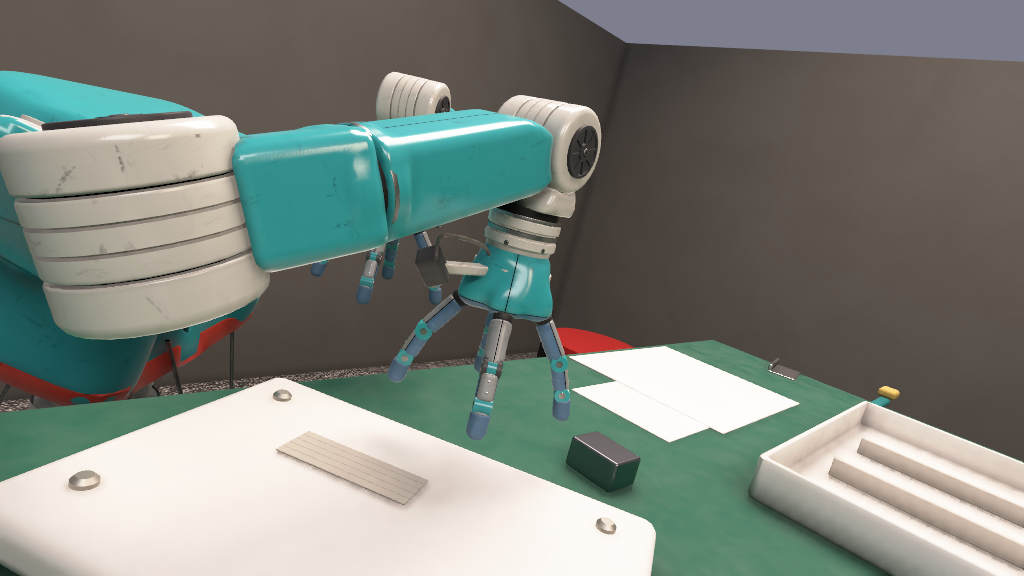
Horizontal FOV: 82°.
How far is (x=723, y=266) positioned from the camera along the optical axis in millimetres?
2914

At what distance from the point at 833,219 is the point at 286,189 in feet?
9.092

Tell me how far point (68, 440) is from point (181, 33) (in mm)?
1747

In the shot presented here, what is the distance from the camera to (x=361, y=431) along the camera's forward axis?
506mm

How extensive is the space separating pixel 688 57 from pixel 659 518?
2975 millimetres

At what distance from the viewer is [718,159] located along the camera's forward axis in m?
2.943

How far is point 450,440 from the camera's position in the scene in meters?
0.606

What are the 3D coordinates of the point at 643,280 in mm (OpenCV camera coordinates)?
(712, -41, 3209)

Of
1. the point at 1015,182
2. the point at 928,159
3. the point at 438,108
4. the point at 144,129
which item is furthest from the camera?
the point at 928,159

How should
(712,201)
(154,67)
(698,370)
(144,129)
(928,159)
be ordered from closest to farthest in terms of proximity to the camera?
(144,129) → (698,370) → (154,67) → (928,159) → (712,201)

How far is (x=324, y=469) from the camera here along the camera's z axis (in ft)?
1.420

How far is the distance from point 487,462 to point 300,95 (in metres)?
1.955

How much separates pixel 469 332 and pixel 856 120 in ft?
6.678

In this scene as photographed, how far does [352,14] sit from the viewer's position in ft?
7.081

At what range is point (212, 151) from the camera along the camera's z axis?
0.256m

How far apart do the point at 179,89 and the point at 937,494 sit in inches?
83.14

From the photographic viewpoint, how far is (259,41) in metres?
1.964

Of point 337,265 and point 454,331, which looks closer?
point 337,265

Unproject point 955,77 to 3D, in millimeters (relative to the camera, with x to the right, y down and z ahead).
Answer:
(1729, -821, 2312)

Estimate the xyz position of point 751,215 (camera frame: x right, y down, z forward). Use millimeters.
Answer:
(1142, -346, 2828)

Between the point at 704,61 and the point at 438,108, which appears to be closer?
the point at 438,108

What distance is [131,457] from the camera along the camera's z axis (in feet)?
1.297

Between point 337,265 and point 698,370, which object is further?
point 337,265
